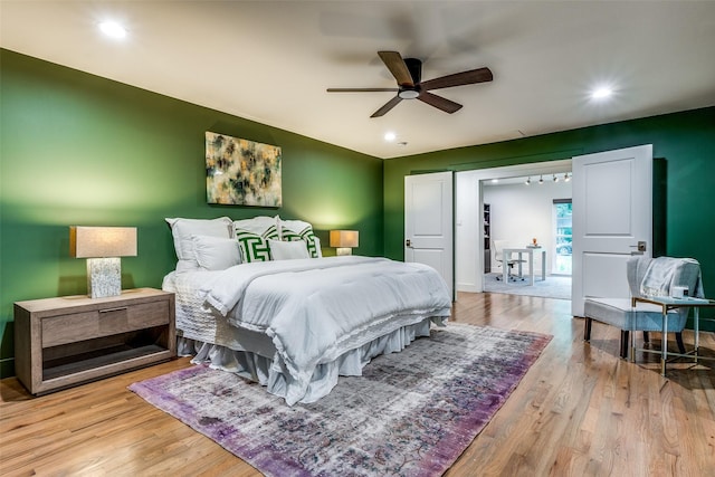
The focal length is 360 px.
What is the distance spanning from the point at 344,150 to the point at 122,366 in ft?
13.8

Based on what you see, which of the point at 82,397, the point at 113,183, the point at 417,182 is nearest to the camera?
the point at 82,397

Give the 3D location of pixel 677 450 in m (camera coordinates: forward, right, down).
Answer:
(1.76, 1.55, 1.03)

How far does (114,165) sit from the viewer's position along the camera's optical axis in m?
3.23

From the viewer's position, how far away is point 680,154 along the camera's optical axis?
4.12 m

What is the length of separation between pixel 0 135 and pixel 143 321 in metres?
1.68

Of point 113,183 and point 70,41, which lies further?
point 113,183

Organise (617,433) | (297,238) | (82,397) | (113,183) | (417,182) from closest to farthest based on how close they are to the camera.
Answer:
(617,433) → (82,397) → (113,183) → (297,238) → (417,182)

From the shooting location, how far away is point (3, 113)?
266 centimetres

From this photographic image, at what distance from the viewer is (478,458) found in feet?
5.65

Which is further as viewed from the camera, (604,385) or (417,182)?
(417,182)

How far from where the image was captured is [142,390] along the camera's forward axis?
245cm

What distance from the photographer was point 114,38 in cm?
253

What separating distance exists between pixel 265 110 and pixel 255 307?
2.46m

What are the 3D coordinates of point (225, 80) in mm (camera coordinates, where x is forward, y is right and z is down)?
(3242, -1178, -1402)

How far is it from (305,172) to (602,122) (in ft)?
12.6

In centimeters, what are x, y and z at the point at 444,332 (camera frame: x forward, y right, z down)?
(383, 91, 99)

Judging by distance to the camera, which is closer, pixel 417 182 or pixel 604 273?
pixel 604 273

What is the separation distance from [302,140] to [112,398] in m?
3.72

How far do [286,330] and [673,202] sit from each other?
15.1ft

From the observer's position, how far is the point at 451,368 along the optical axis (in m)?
2.82

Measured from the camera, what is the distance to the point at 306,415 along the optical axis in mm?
2105

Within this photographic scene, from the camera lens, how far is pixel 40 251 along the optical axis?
9.24 ft
